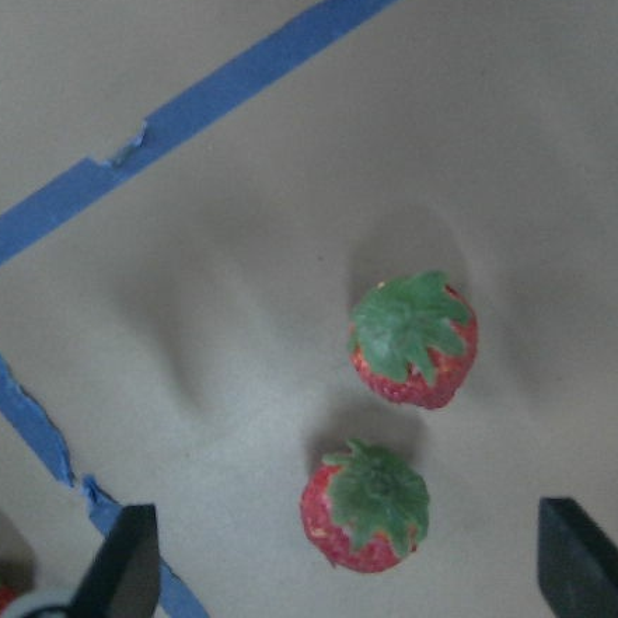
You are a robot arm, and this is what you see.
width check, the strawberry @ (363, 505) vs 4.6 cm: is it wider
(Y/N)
N
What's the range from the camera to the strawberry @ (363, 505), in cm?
15.9 cm
